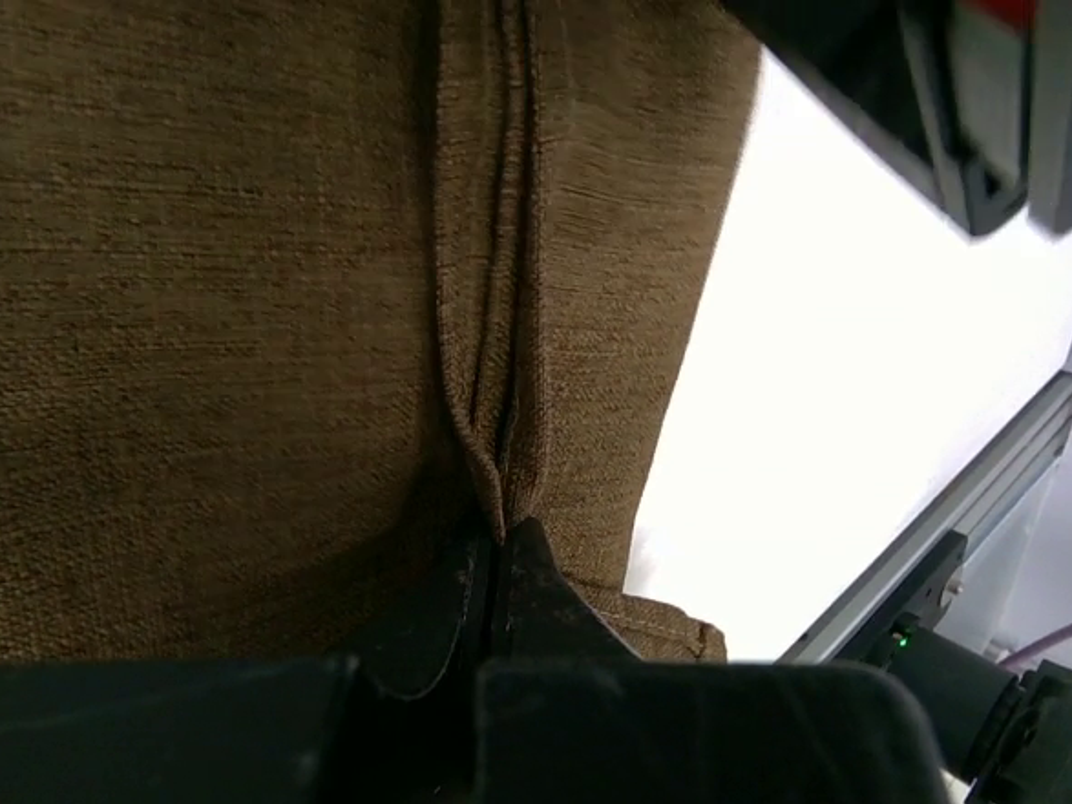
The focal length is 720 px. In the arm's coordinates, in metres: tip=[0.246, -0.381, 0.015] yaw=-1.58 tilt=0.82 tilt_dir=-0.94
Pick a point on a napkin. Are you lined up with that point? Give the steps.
Napkin: at (216, 275)
Where the gripper would land if lowered straight down: (501, 526)
Gap right in the image ≈ -0.051 m
Gap up in the image ≈ 0.060 m
Image right, in the arm's axes = (cos(yaw), sin(yaw)) = (cos(-1.58), sin(-1.58)) = (-0.009, -1.000)
Image up, in the arm's axes = (-sin(yaw), cos(yaw)) = (1.000, -0.009)
Move = gap right × image right + gap up × image up = -0.051 × (-0.009, -1.000) + 0.060 × (1.000, -0.009) = (0.060, 0.050) m
New position = tip + move = (0.246, -0.381) + (0.060, 0.050) = (0.306, -0.331) m
Distance to move = √(0.060² + 0.050²) = 0.078 m
Lined up (within 0.02 m)? 0.078 ≥ 0.02, so no
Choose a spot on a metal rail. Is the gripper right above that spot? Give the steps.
Metal rail: at (963, 496)
Where the gripper would land if lowered straight down: (501, 526)
Gap right in the image ≈ 0.361 m
Gap up in the image ≈ -0.130 m, after correcting for the viewing angle (in raw pixels, the point is above the landing spot)
Image right, in the arm's axes = (cos(yaw), sin(yaw)) = (cos(-1.58), sin(-1.58)) = (-0.009, -1.000)
Image up, in the arm's axes = (-sin(yaw), cos(yaw)) = (1.000, -0.009)
Move = gap right × image right + gap up × image up = 0.361 × (-0.009, -1.000) + (-0.130) × (1.000, -0.009) = (-0.133, -0.360) m
New position = tip + move = (0.246, -0.381) + (-0.133, -0.360) = (0.113, -0.741) m
Distance to move = √((-0.133)² + (-0.360)²) = 0.384 m
Lined up (within 0.02 m)? 0.384 ≥ 0.02, so no
